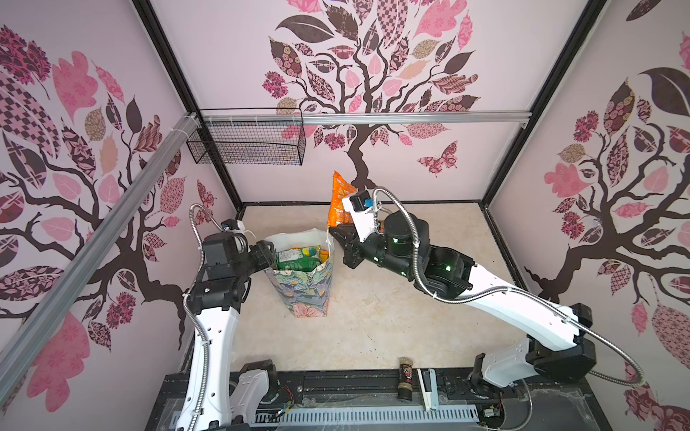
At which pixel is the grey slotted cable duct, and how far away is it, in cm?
(354, 415), 71.3 cm
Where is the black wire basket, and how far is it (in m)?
(237, 135), 0.961 m
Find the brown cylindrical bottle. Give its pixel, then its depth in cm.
(405, 387), 73.2 cm
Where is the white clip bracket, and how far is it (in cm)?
(431, 401), 70.9 cm
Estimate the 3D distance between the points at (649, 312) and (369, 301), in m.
0.708
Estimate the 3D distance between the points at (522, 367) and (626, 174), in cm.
54.9
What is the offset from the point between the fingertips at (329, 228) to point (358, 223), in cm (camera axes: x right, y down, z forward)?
6.2, -1.1, -9.2
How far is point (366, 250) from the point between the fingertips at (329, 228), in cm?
11.7
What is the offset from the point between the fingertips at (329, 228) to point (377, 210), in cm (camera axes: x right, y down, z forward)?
9.5, -3.4, -11.2
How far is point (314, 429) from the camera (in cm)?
69.3
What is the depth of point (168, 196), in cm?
79.6
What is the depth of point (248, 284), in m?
0.628
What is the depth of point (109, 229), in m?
0.571
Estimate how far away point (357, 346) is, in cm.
83.3
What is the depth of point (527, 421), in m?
0.705
